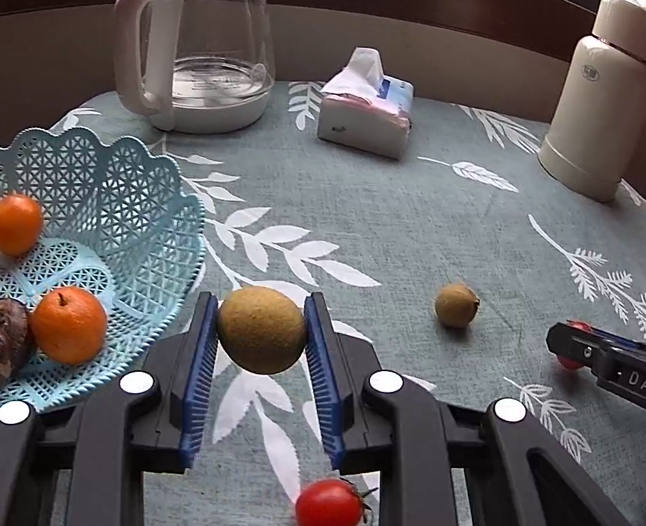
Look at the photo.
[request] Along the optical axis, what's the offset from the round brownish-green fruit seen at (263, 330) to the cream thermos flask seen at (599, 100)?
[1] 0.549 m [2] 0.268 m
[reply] 2
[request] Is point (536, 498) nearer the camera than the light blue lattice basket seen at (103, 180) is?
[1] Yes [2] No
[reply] 1
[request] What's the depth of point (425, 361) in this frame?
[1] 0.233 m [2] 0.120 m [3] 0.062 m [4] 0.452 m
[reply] 1
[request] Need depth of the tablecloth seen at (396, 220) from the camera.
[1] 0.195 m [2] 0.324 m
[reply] 2
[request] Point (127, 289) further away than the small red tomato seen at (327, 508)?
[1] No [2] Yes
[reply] 2
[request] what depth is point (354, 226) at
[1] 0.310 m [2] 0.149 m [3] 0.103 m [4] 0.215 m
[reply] 1
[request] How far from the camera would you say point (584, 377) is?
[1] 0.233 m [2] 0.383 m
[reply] 1
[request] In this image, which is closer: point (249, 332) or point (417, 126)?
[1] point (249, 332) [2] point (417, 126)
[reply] 1
